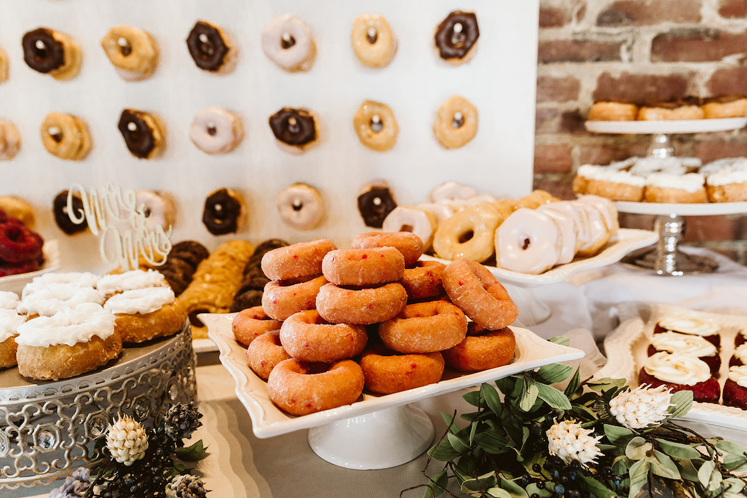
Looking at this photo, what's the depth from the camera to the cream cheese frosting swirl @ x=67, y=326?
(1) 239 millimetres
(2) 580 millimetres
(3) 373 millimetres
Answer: (2)
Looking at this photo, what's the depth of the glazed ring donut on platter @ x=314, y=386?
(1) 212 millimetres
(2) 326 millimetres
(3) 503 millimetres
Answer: (3)
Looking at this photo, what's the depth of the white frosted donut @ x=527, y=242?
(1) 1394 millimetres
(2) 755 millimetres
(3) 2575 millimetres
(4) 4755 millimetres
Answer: (2)
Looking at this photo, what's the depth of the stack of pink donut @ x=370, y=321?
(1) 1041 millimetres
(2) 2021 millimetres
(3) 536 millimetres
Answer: (3)
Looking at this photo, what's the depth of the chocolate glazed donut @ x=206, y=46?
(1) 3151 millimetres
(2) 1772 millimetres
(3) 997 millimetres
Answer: (3)
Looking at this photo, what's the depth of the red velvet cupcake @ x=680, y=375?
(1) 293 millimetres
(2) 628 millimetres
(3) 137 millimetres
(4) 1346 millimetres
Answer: (2)
